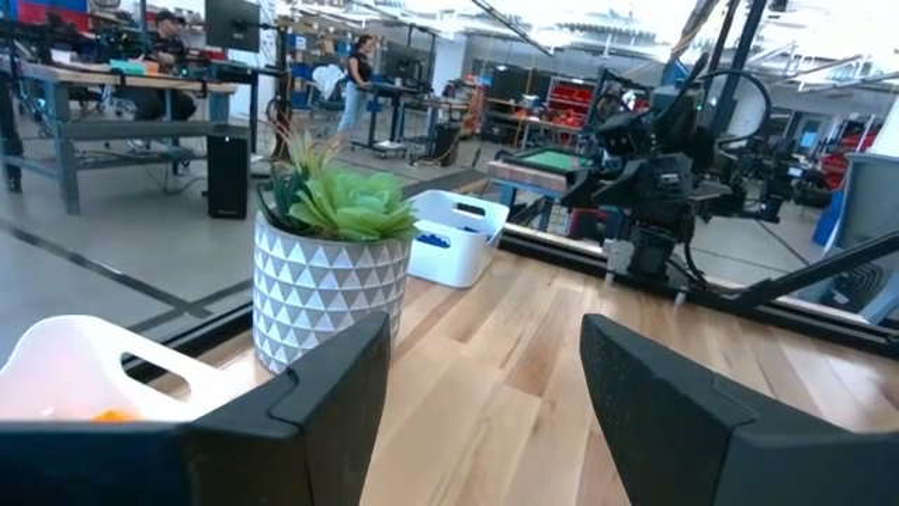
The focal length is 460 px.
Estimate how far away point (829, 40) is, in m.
3.910
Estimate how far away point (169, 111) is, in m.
3.610
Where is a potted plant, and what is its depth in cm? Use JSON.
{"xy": [335, 229], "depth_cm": 33.9}
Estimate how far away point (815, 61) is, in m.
4.019
